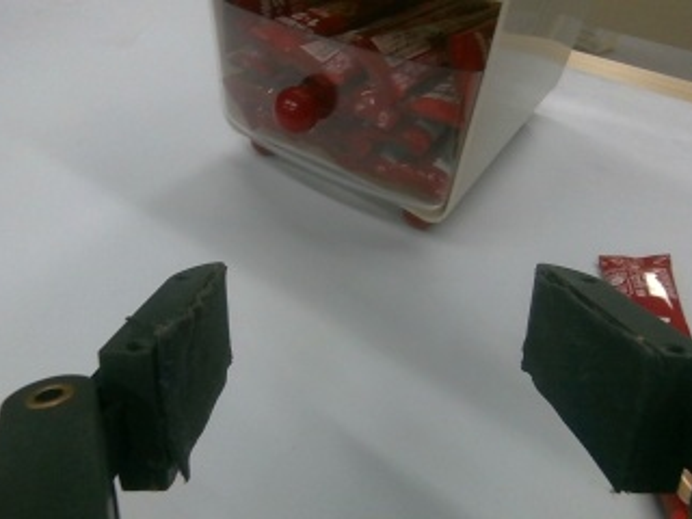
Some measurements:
[request] Nearer to camera: pixel (649, 176), or pixel (280, 37)? Tell me briefly.
[reply] Pixel (280, 37) sits closer.
[request] Depth to pixel (401, 42), please. [cm] Tell me briefly.
[reply] About 17.7 cm from the camera.
[request] Guess how far pixel (197, 191) is from the lens. [cm] Tell me briefly.
[reply] Its depth is about 22.7 cm.
